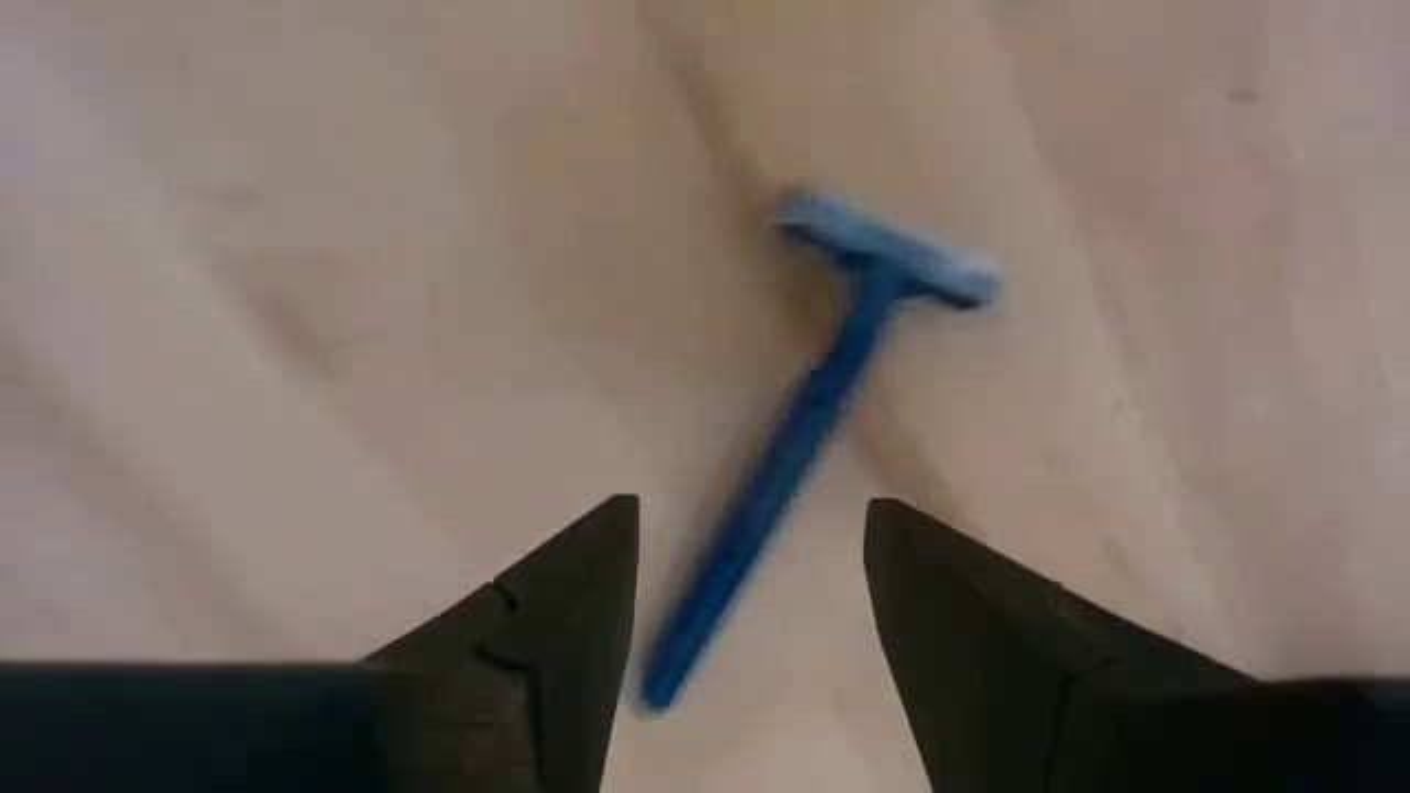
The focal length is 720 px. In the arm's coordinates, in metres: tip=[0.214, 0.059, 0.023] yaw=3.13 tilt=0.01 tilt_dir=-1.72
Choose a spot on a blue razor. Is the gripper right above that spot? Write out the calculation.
Blue razor: at (820, 415)
Spot straight below the gripper: (753, 428)
Error right in the picture ≈ 0.013 m
Error up in the picture ≈ 0.004 m
Picture right, in the arm's axes = (cos(yaw), sin(yaw)) = (cos(3.13), sin(3.13)) = (-1.000, 0.012)
Picture up, in the arm's axes = (-sin(yaw), cos(yaw)) = (-0.012, -1.000)
Move = error right * picture right + error up * picture up = 0.013 * (-1.000, 0.012) + 0.004 * (-0.012, -1.000) = (-0.013, -0.004) m
Goal = tip + move = (0.214, 0.059) + (-0.013, -0.004) = (0.201, 0.055) m
Distance to move = sqrt((-0.013)^2 + (-0.004)^2) = 0.014 m
Lined up (within 0.02 m)? 0.014 < 0.02, so yes
